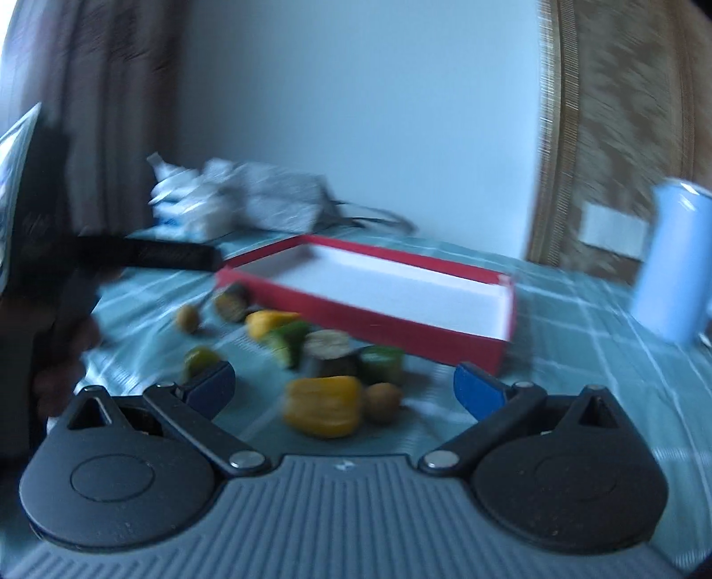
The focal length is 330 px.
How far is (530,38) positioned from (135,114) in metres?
1.194

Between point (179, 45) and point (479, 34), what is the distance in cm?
112.0

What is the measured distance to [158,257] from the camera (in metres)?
0.169

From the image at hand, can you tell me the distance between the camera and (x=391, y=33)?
0.694 m

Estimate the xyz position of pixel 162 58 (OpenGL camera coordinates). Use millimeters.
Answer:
(-717, 887, -938)

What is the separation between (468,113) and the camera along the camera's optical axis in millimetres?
692

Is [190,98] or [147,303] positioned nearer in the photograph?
[147,303]

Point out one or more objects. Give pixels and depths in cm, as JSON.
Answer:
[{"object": "red box", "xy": [392, 303], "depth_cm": 37.9}]

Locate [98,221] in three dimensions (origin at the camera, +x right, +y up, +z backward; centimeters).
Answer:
(-76.8, 19.5, -81.9)

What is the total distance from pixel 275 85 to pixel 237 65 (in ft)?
0.640

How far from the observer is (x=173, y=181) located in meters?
0.557

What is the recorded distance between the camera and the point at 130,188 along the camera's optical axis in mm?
933

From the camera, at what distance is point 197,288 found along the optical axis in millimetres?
382

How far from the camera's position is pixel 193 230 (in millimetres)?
558

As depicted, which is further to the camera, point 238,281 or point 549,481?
point 238,281

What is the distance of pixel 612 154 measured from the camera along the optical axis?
50.4cm

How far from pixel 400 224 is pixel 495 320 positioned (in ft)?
1.212

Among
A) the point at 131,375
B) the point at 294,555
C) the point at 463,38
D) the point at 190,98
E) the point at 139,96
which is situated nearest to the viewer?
the point at 294,555
